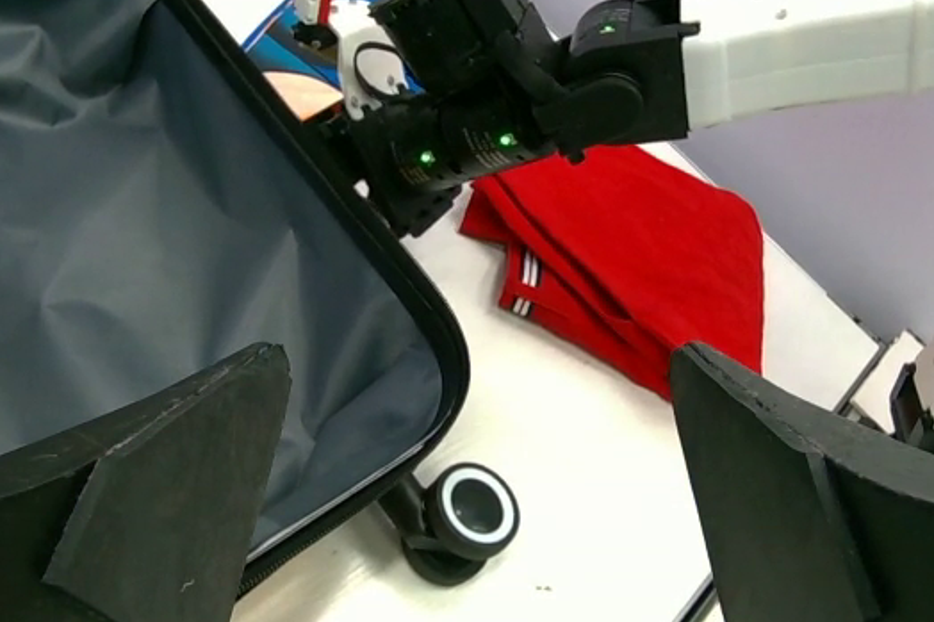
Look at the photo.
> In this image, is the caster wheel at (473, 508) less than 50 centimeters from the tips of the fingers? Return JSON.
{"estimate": true}
